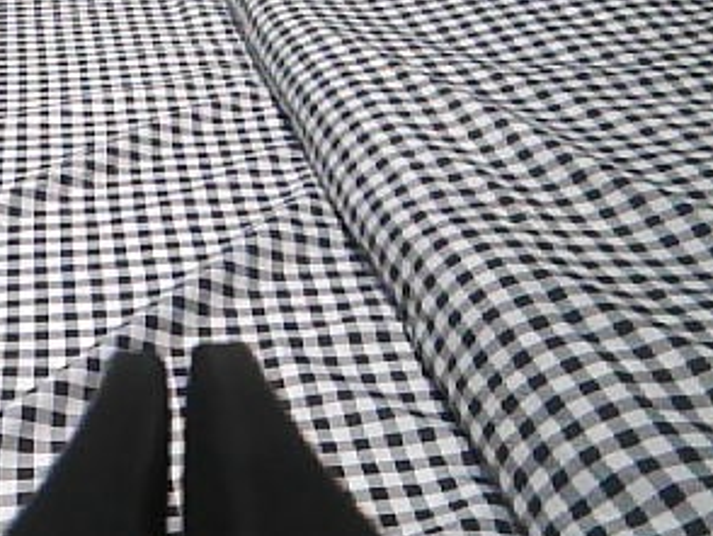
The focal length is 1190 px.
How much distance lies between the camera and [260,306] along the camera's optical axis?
34.41 inches

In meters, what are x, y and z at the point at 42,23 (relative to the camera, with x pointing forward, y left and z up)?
(1.281, 0.346, 0.270)

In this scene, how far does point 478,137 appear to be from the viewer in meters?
0.935

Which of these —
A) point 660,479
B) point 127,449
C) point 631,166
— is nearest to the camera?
point 127,449

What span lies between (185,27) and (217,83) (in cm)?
15.3

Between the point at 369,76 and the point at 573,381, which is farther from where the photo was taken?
the point at 369,76

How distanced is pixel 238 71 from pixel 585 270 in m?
0.513

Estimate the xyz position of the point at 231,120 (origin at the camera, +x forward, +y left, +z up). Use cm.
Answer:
(110.1, 11.4, 13.6)

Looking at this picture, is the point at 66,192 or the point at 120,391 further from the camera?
the point at 66,192

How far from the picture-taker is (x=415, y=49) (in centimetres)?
109.0

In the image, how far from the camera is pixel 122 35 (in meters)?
1.261

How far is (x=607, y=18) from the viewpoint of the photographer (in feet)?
3.681

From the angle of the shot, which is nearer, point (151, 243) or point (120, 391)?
point (120, 391)

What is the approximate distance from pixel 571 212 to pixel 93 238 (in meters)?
0.359

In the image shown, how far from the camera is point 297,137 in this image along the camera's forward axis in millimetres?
1080

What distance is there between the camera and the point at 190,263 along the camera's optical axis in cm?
91.4

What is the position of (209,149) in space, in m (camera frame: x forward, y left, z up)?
(1.055, 0.129, 0.104)

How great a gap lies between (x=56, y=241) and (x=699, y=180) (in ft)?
1.551

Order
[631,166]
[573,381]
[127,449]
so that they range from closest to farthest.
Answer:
[127,449] → [573,381] → [631,166]

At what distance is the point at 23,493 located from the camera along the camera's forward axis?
71.0 centimetres

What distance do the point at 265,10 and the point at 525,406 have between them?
0.596 metres

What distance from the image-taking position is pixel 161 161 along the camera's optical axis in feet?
3.381

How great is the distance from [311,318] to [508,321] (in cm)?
17.1
